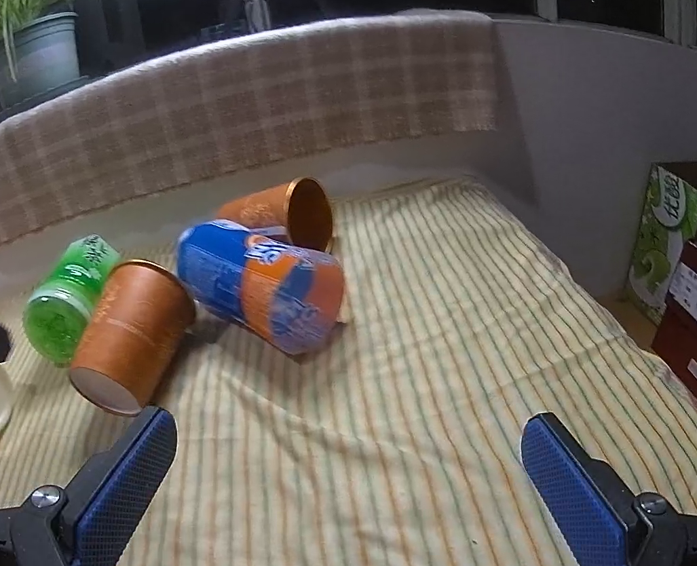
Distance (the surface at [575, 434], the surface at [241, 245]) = 0.225 m
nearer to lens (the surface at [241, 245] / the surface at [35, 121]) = the surface at [241, 245]
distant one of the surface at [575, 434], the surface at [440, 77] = the surface at [440, 77]
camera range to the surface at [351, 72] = 0.359 m
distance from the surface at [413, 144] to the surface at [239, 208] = 0.198 m
